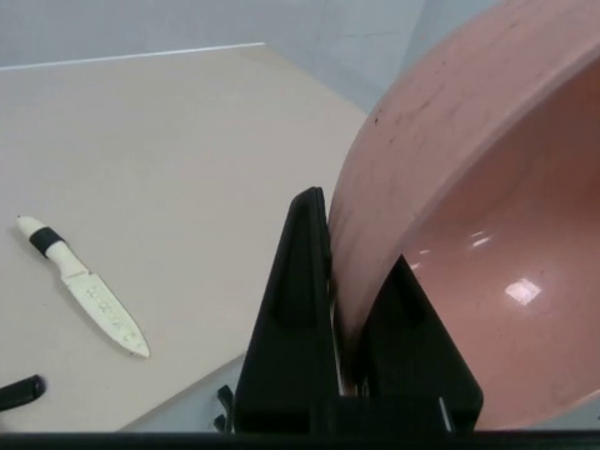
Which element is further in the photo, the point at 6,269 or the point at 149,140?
the point at 149,140

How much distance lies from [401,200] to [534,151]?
79mm

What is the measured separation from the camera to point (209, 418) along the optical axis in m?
0.315

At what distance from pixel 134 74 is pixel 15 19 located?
6.35 inches

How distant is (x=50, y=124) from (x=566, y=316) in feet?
1.923

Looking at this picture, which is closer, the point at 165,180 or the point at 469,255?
the point at 469,255

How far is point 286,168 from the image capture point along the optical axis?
0.580m

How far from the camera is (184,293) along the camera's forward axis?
0.389m

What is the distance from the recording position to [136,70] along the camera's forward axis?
0.664 m

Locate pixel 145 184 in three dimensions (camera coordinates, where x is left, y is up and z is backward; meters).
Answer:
(0.182, 0.048, -0.485)

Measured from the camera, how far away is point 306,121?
0.694 m

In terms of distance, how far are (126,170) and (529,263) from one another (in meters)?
0.462

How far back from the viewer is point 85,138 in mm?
522

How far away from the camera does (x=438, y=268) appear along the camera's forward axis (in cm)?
14.7

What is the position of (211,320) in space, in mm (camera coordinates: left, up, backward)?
(81, -88, -375)

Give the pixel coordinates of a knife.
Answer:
[80,294]

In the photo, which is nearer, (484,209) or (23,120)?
(484,209)

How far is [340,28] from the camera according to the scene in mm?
968
